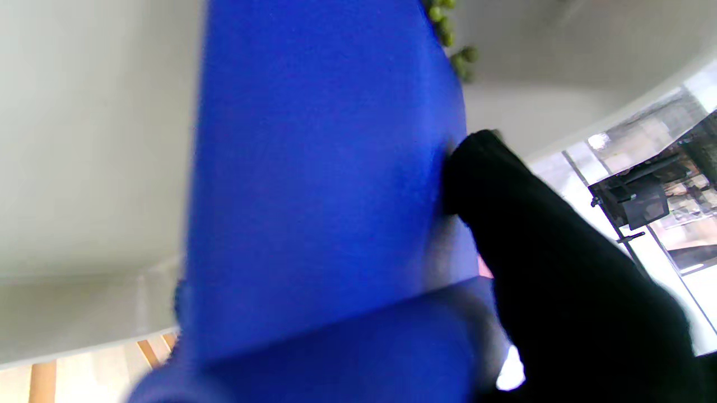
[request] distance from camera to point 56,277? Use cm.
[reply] Around 15.4 centimetres
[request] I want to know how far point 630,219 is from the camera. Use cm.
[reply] Around 282.7 centimetres
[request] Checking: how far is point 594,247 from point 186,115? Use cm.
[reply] Around 11.0 centimetres
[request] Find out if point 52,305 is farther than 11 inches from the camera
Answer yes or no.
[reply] No
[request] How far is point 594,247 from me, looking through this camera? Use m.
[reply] Around 0.060 metres
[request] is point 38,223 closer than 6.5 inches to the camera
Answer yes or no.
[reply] Yes
